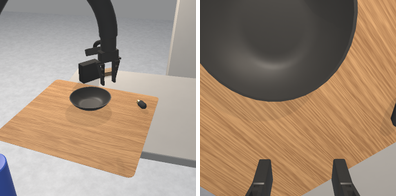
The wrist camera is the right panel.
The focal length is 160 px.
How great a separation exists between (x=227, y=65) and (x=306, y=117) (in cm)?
11.7

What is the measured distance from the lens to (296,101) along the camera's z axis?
0.214 metres

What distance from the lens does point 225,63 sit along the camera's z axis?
172mm

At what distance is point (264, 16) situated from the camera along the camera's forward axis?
16.8cm

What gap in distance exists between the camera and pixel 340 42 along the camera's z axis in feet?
0.513

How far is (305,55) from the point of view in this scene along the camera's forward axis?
181 mm

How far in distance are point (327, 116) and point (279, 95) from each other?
8.1 cm

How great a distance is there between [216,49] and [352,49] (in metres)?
0.146

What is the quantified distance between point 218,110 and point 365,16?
21.0 centimetres

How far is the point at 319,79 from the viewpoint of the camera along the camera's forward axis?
16.7cm

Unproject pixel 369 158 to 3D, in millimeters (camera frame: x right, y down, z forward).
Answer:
(111, 94, 255)

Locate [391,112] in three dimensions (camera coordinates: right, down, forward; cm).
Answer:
(12.6, 2.0, 22.0)

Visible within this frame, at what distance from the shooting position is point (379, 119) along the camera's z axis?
0.224 metres

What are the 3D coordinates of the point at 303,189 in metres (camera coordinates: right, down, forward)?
(0.010, 0.160, 0.286)

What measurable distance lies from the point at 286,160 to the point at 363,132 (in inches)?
4.91

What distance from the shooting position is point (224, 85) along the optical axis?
166 mm

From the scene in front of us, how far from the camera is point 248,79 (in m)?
0.180

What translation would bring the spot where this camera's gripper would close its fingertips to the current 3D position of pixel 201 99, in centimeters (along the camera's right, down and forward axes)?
(-12.7, -4.0, 11.7)

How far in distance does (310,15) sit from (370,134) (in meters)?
0.177
